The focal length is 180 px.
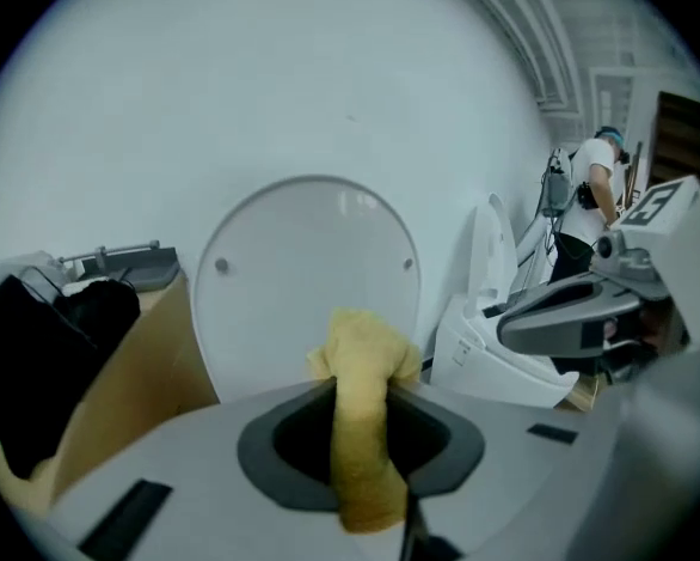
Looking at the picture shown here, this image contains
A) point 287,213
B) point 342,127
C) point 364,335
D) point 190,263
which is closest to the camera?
point 364,335

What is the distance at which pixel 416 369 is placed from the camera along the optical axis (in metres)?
0.110

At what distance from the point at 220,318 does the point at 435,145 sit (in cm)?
77.8

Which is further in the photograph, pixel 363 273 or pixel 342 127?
pixel 342 127

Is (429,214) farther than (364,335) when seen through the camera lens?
Yes

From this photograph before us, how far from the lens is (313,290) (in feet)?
0.772

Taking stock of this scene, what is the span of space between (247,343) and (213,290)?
8.1 centimetres

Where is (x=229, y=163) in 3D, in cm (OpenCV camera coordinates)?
(-26.3, -25.9, 31.7)

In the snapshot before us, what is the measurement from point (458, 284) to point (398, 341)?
89.2 cm

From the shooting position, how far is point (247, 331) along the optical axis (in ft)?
0.674

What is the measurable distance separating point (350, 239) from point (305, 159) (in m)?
0.297

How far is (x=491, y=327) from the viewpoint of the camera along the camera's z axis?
597 mm

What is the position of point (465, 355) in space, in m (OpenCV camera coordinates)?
(0.485, 0.314, 0.644)

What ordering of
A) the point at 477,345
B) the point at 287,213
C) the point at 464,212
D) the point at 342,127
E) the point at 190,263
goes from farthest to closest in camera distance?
the point at 464,212 → the point at 477,345 → the point at 342,127 → the point at 190,263 → the point at 287,213

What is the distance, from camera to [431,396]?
76 millimetres

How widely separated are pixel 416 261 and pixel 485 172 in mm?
847

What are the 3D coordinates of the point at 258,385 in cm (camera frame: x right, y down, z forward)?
(-13.7, 15.5, 22.8)

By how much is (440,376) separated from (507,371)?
35.0 centimetres

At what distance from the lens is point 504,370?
497 mm

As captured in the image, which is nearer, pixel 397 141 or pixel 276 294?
pixel 276 294

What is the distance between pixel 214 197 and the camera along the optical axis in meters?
0.327

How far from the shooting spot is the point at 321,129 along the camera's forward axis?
37.4cm

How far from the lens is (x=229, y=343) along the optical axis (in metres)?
0.197
